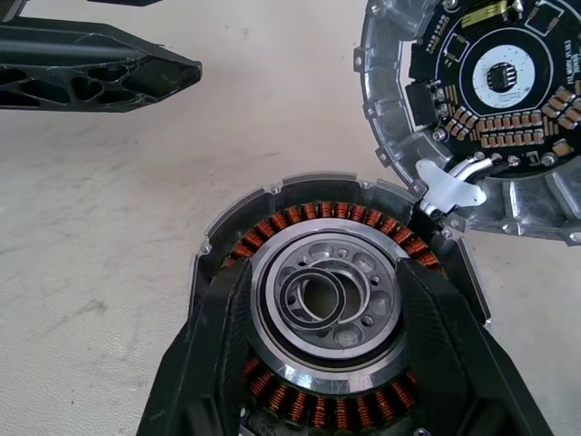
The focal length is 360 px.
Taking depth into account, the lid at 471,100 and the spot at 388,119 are 1.0 inches apart.
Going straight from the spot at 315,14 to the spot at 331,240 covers 9.4 inches.
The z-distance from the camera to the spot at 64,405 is 4.4 inches.
